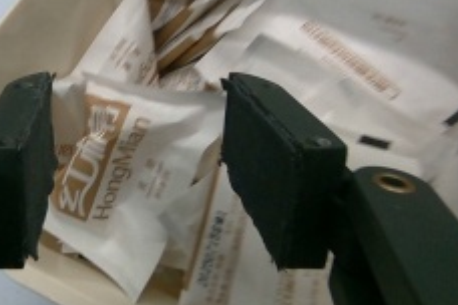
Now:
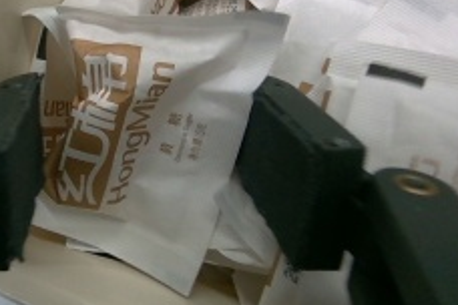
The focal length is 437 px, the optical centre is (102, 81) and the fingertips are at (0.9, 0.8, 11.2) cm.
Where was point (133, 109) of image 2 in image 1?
[118, 147]
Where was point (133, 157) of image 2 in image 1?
[117, 186]
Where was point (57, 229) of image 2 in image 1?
[57, 233]
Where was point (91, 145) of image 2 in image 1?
[86, 169]
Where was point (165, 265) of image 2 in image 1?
[127, 277]
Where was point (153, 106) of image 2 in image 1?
[134, 149]
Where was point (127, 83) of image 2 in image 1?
[115, 128]
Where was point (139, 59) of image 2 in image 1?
[127, 113]
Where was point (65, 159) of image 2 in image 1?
[67, 176]
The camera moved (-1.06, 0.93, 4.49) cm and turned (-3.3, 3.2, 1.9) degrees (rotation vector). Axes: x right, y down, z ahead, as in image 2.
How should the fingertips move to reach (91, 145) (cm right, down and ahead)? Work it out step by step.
In image 1: (86, 169)
Lens distortion: small
With the camera's turn undone = (86, 169) rotated by (3.3, -3.2, -1.9) degrees = (64, 144)
Parallax in x = 64 - 91 = -27 px
Pixels from centre = 64 - 102 = -38 px
Depth = (focal length × move right - pixels from centre × move ahead) / parallax = (437 × (-1.06) - (-38) × 4.49) / (-27) = (-463.22 - (-170.62)) / (-27) = -292.6 / (-27) = 10.8 cm
Right of the camera = (x - centre x) × depth / focal length = (91 - 102) × 10.8 / 437 = -0.3 cm
Down from the camera = (y - centre y) × depth / focal length = (145 - 81) × 10.8 / 437 = 1.6 cm
Offset = (right, down, depth) - fingertips = (-0.3, 1.6, 10.8) - (0.9, 0.8, 11.2) = (-1.2, 0.8, -0.4) cm
Between the fingers? yes
